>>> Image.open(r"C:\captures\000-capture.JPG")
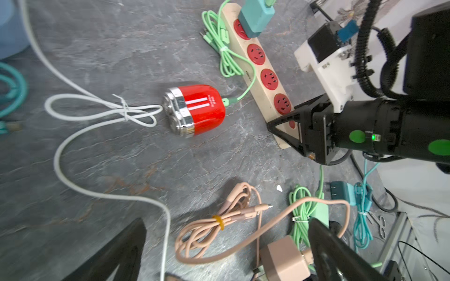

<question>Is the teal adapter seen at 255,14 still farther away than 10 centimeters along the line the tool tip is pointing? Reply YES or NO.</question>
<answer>YES</answer>
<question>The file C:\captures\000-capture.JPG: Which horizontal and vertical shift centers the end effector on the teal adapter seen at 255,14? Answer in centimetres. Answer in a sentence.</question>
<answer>Aiming the tool tip at the teal adapter seen at 255,14 without moving forward requires 3.9 centimeters right and 13.5 centimeters up.</answer>
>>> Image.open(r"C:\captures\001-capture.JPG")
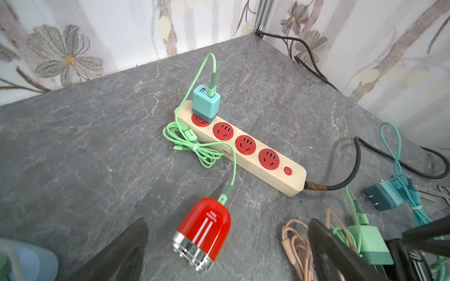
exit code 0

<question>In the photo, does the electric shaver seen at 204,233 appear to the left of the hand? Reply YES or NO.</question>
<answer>YES</answer>
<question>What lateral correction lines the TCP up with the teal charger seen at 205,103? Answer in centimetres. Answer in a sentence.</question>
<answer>The lateral shift required before the jaws line up with the teal charger seen at 205,103 is 3.5 centimeters left.</answer>
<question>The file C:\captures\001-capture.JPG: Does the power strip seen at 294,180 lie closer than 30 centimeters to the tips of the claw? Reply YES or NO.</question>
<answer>YES</answer>
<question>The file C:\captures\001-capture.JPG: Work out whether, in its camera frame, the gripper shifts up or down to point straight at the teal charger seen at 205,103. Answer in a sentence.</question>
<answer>In the camera picture, the jaws need to travel toward the teal charger seen at 205,103 by going up.</answer>
